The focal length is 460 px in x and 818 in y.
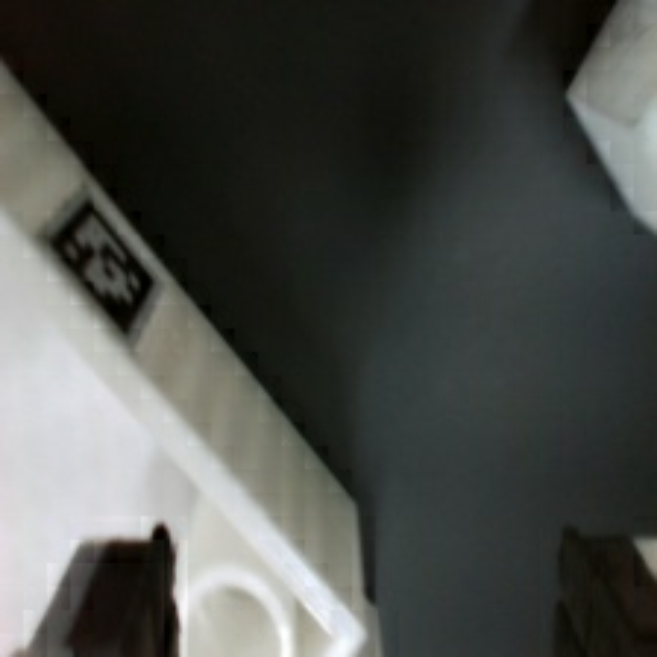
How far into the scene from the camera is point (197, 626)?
5.16 inches

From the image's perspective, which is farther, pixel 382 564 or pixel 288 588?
pixel 382 564

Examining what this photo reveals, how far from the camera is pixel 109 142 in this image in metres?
0.124

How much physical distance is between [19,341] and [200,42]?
72mm

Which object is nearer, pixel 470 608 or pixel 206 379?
pixel 206 379

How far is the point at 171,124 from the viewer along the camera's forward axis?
0.405ft

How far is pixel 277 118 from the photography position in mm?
124

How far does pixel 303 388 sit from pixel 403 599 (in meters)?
0.058

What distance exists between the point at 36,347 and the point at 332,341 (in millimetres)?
85

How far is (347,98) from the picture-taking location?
124 millimetres

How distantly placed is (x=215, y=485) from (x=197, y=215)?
0.043 meters

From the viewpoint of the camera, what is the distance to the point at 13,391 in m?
0.136

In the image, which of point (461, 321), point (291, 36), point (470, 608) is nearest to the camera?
point (291, 36)

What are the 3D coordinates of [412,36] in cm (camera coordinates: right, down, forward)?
(2.1, -4.2, 12.1)

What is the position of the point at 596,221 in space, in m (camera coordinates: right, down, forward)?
(0.076, -0.017, 0.135)

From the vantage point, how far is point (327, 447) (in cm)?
14.7

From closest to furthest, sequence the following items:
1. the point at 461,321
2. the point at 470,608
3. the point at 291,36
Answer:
the point at 291,36 → the point at 461,321 → the point at 470,608

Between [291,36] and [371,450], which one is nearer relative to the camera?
[291,36]

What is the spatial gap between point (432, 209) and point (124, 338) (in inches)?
3.26

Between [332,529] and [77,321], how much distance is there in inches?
2.91

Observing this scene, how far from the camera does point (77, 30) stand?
0.118m

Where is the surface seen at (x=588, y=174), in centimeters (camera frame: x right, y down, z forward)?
(7.2, -2.4, 13.1)

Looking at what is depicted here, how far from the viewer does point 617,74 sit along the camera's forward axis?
4.51 inches
